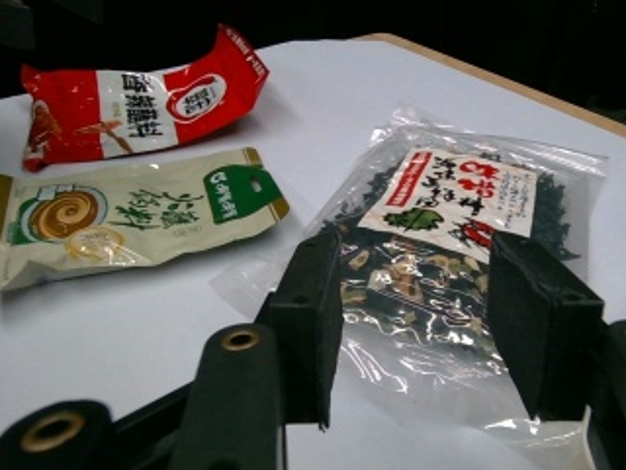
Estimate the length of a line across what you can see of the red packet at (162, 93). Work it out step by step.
True span ≈ 19.4 cm
Opposite edges: (33, 119), (267, 72)
Apparent span = √((267 − 33)² + (119 − 72)²) = 239 px
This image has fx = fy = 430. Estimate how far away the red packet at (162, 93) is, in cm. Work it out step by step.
Depth = focal length × true span ÷ apparent span = 430 × 19.4 ÷ 239 = 34.9 cm
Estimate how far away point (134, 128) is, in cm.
37.4
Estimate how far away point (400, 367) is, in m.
0.20
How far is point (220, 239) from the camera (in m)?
0.27
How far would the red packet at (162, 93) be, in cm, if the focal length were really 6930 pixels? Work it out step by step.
Depth = focal length × true span ÷ apparent span = 6930 × 19.4 ÷ 239 = 562.5 cm
